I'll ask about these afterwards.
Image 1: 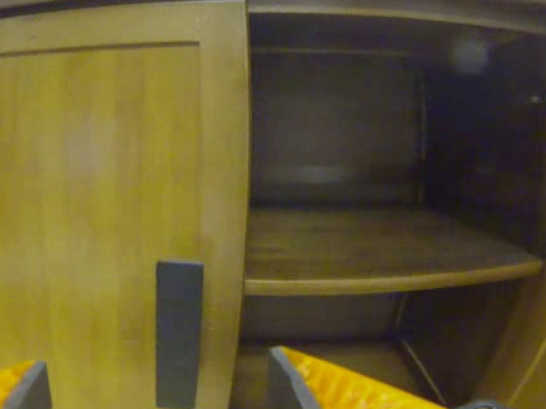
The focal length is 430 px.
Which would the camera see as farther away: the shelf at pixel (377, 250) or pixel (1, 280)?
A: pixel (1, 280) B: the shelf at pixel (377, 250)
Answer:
B
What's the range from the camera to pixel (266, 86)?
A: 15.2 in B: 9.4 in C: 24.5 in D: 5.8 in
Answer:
C
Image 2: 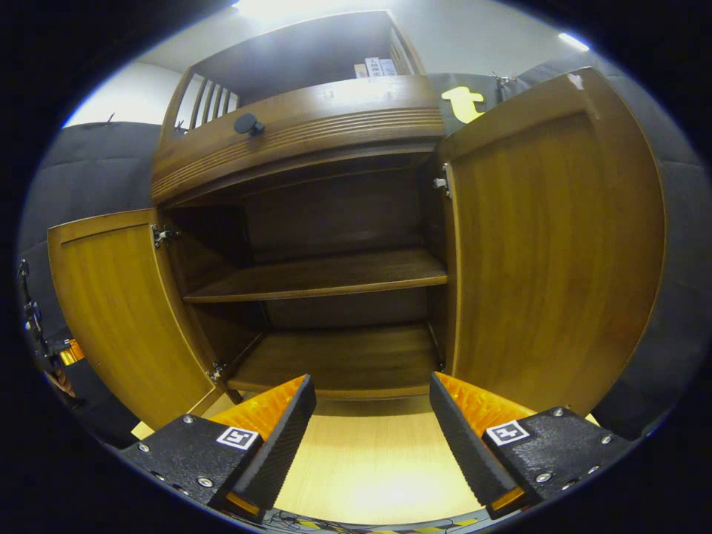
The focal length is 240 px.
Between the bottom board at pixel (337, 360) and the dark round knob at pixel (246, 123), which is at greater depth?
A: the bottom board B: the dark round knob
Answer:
A
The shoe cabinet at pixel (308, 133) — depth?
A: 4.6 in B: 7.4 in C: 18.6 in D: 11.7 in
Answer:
D
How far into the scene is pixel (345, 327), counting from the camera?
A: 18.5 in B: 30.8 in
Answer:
B
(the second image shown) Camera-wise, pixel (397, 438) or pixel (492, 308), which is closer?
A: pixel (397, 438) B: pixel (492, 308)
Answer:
B
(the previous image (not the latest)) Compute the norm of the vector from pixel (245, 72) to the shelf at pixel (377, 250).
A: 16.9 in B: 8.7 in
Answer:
B
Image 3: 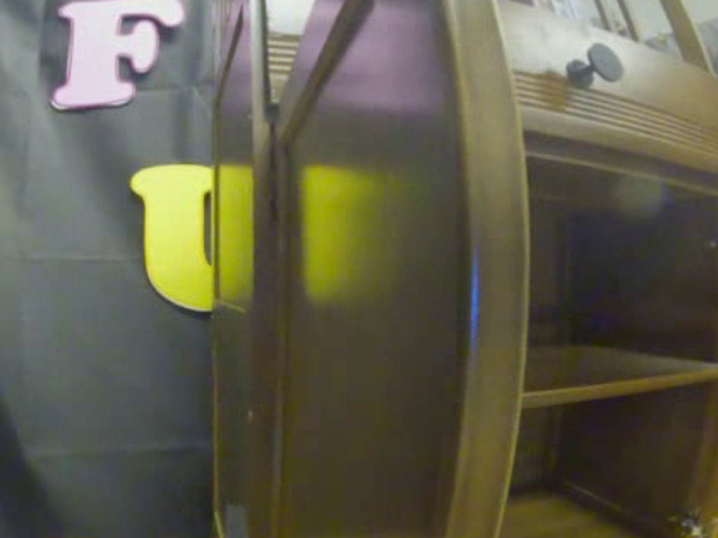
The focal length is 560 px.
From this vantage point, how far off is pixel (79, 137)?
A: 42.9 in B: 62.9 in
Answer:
A
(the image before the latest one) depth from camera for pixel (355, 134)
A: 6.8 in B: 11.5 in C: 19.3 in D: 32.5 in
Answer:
B
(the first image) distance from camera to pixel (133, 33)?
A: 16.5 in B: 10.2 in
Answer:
B
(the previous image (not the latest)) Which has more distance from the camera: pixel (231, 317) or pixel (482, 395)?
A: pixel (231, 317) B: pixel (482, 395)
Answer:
A
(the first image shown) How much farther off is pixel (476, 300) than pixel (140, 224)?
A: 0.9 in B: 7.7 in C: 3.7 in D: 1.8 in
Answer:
B
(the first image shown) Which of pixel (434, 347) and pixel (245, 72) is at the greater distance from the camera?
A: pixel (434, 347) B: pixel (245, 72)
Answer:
A
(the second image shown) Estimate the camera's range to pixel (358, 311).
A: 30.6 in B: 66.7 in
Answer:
A
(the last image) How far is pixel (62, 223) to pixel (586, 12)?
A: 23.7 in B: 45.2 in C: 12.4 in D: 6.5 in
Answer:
B
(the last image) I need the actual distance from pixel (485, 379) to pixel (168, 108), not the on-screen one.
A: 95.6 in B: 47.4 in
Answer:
B
